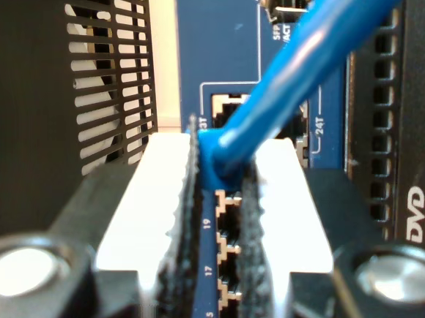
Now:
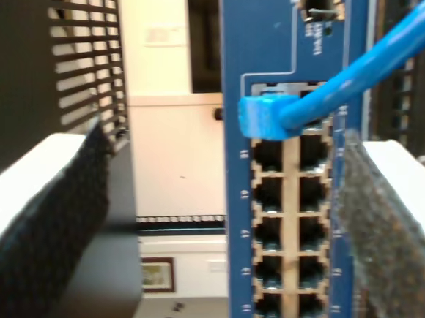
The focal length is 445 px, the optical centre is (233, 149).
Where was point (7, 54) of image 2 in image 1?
[19, 69]
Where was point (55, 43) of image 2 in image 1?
[74, 59]
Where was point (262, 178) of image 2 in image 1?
[226, 206]
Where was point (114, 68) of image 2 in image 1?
[144, 86]
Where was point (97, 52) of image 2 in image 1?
[125, 69]
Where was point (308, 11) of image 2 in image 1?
[273, 9]
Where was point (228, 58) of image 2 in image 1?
[184, 66]
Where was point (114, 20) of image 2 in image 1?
[145, 38]
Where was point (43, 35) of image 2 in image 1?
[61, 51]
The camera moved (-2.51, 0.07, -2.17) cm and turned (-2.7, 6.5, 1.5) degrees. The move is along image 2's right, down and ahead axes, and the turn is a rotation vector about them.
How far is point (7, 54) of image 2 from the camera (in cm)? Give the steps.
In image 1: (19, 69)
Lens distortion: small
Corrected for the turn = (19, 69) rotated by (2.7, -6.5, -1.5) degrees = (-52, 48)
Shift in x = -52 - 7 = -59 px
Pixels from centre = -52 - 233 = -285 px
Depth = (focal length * move right - pixels from centre * move ahead) / shift = (445 * (-2.51) - (-285) * (-2.17)) / (-59) = (-1116.95 - 618.45) / (-59) = -1735.4 / (-59) = 29.4 cm
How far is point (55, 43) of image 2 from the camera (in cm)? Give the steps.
In image 1: (74, 59)
Lens distortion: small
Corrected for the turn = (74, 59) rotated by (2.7, -6.5, -1.5) degrees = (9, 37)
Shift in x = 9 - 55 = -46 px
Pixels from centre = 9 - 233 = -224 px
Depth = (focal length * move right - pixels from centre * move ahead) / shift = (445 * (-2.51) - (-224) * (-2.17)) / (-46) = (-1116.95 - 486.08) / (-46) = -1603.03 / (-46) = 34.8 cm
